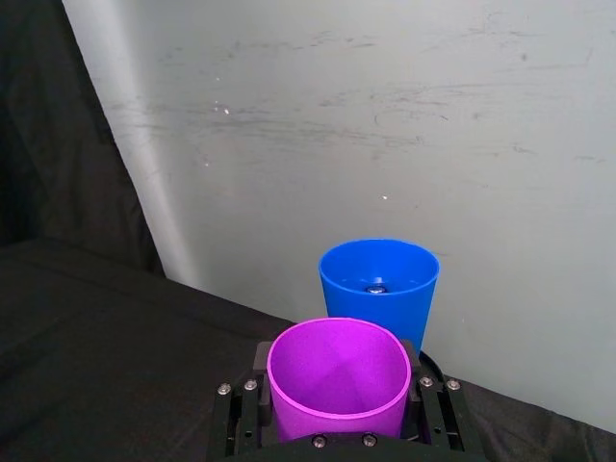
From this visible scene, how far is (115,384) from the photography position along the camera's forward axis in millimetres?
374

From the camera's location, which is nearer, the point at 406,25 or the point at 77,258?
the point at 406,25

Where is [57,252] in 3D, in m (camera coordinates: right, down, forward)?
(-0.431, 0.036, 0.648)

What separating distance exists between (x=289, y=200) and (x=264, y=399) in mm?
614

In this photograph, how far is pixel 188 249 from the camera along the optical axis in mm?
988

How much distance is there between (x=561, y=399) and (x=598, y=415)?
51mm

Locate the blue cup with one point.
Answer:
[380, 290]

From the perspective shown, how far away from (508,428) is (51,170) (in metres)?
0.848

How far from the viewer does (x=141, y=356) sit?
1.332 feet

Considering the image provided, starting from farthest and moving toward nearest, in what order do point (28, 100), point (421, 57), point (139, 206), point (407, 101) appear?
point (139, 206), point (28, 100), point (407, 101), point (421, 57)

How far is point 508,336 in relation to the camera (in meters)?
0.621

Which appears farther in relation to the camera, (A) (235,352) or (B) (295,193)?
(B) (295,193)

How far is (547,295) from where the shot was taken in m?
0.557

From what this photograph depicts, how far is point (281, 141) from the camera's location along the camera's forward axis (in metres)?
0.682

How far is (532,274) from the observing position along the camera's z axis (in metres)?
0.555

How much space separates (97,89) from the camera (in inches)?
30.99

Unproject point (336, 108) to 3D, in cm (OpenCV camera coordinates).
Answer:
(4.7, -19.6, 60.1)

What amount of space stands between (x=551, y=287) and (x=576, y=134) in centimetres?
22.3
